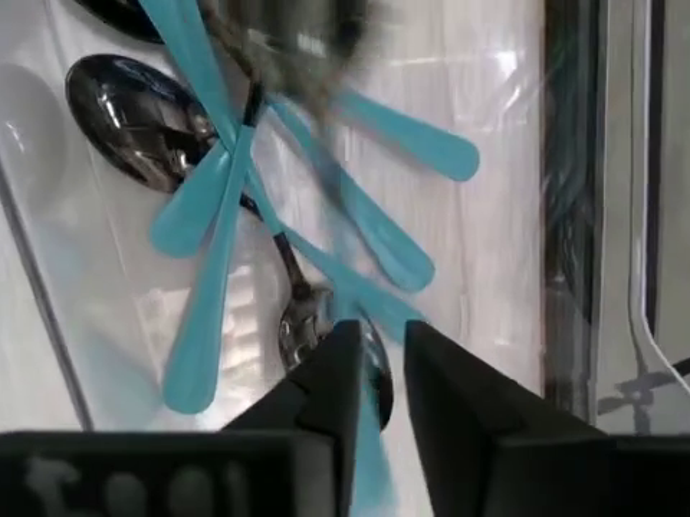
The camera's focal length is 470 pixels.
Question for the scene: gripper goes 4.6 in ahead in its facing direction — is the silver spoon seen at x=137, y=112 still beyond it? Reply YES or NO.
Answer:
NO.
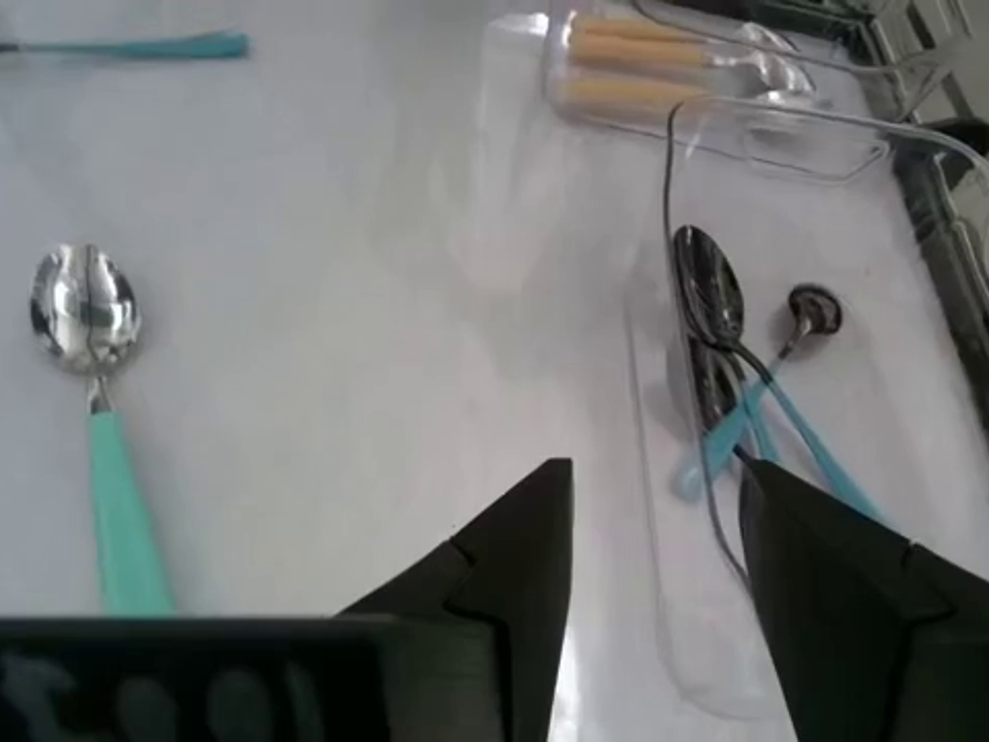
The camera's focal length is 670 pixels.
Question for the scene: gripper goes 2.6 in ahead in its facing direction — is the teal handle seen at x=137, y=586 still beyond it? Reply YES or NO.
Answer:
YES.
